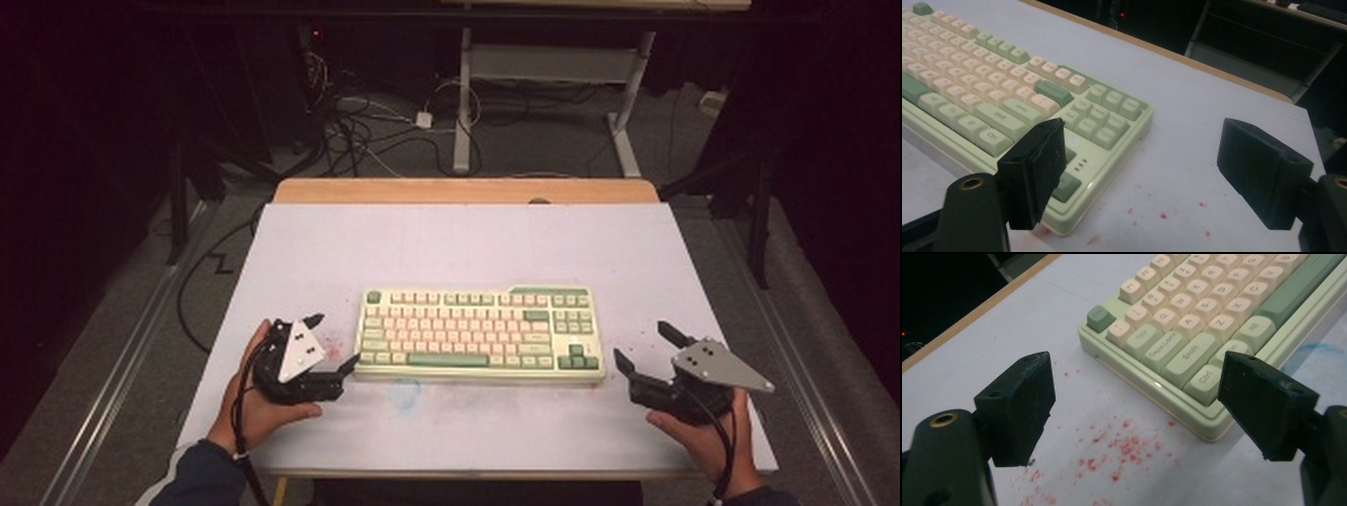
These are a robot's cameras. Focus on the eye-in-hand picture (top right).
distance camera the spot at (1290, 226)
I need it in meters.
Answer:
Somewhere near 0.071 m.
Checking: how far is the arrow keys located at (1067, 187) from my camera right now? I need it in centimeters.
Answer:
15.4 cm or so.
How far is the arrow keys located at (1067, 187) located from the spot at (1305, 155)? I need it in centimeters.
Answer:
~30.2 cm
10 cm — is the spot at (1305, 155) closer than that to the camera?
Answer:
no
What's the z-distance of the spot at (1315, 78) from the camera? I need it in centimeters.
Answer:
I'd say 127.4 cm.
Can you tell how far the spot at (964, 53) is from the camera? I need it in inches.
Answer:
It's about 10.0 in away.
